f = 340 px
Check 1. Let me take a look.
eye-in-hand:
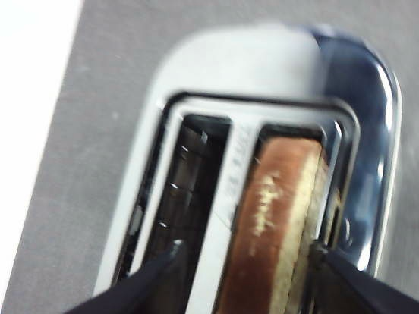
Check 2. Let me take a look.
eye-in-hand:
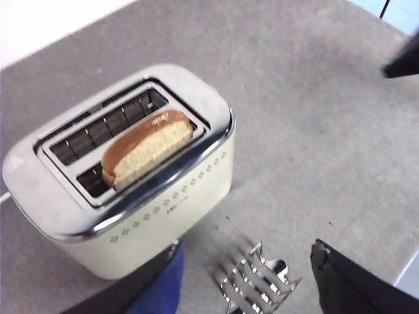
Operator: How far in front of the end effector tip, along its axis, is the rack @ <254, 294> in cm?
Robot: 29.2 cm
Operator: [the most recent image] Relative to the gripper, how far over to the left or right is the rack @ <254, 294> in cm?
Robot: Right by 0.9 cm
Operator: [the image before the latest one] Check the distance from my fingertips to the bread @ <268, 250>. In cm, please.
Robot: 1.1 cm
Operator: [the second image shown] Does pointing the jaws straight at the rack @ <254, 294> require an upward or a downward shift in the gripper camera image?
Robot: Down
